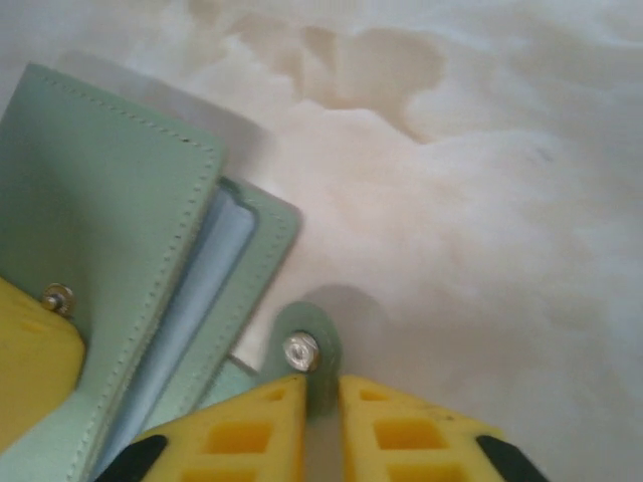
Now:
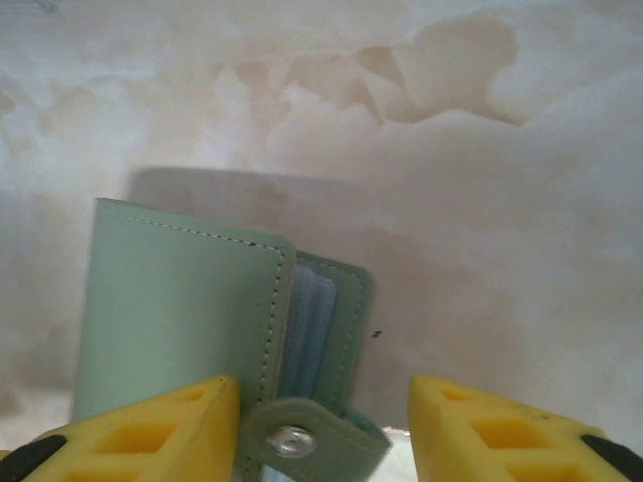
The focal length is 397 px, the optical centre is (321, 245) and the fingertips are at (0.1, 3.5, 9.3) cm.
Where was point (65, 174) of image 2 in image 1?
out of view
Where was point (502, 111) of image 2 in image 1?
[411, 127]
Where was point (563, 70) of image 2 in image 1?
[472, 110]
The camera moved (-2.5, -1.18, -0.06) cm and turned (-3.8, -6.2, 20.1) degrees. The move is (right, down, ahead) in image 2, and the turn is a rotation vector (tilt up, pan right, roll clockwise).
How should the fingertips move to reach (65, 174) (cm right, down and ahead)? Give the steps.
Match in image 1: out of view, so can't triangulate
Depth by eye ≈ 13.4 cm
Right of the camera ≈ -8.8 cm
Down from the camera ≈ -2.4 cm
Offset = (right, down, depth) - fingertips = (-8.8, -2.4, 13.4) - (0.1, 3.5, 9.3) = (-8.9, -5.9, 4.1) cm
Between the fingers? no
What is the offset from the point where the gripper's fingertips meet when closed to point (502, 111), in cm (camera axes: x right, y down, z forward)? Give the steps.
Match in image 1: (411, 127)
Lens distortion: small
With the camera's turn undone = (411, 127) rotated by (3.8, 6.2, -20.1) degrees = (406, 62)
Shift in x = 406 - 502 = -96 px
Pixels from centre = 406 - 321 = 85 px
Depth = (focal length · move right - pixels from centre · move ahead) / shift = (397 · (-2.5) - 85 · (-0.06)) / (-96) = (-992.5 - (-5.1)) / (-96) = -987.4 / (-96) = 10.3 cm
Right of the camera = (x - centre x) · depth / focal length = (502 - 321) · 10.3 / 397 = 4.7 cm
Down from the camera = (y - centre y) · depth / focal length = (111 - 245) · 10.3 / 397 = -3.5 cm
Offset = (right, down, depth) - fingertips = (4.7, -3.5, 10.3) - (0.1, 3.5, 9.3) = (4.6, -7.0, 1.0) cm
Between the fingers? no
